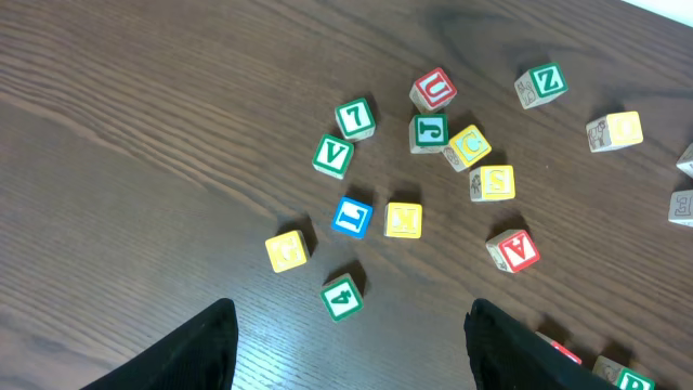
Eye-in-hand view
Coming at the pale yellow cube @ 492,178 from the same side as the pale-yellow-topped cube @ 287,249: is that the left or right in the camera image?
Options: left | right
left
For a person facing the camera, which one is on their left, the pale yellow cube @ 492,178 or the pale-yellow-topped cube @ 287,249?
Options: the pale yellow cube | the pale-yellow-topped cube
the pale yellow cube
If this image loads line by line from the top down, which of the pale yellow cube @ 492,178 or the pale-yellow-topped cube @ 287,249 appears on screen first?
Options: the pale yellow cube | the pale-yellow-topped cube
the pale yellow cube
